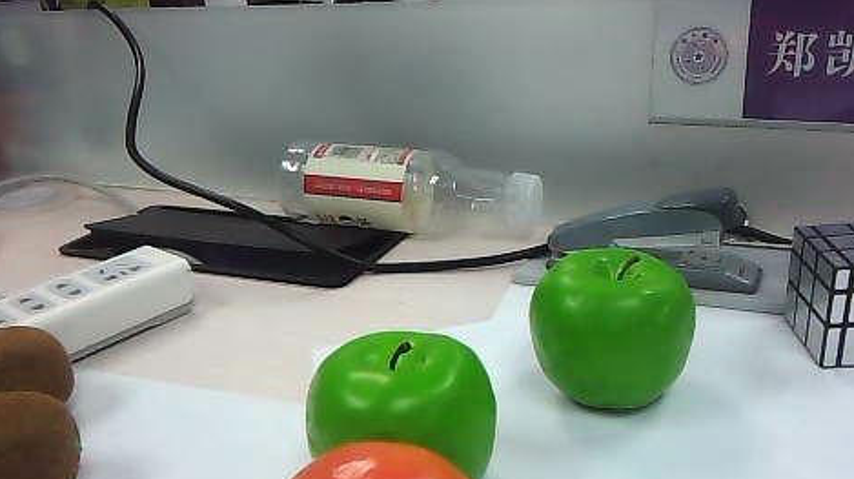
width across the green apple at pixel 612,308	0.076 metres
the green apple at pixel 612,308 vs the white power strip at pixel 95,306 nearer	the green apple
